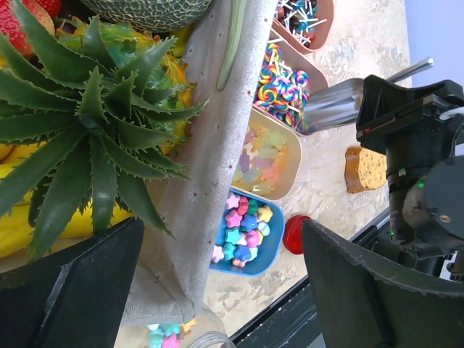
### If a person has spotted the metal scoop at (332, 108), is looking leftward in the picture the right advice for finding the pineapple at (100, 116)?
Yes

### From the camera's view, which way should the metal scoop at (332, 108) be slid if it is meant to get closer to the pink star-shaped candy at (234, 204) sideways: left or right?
Left

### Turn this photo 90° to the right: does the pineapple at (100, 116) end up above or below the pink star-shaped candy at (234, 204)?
Above

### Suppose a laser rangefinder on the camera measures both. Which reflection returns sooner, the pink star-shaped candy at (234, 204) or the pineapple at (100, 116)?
The pineapple

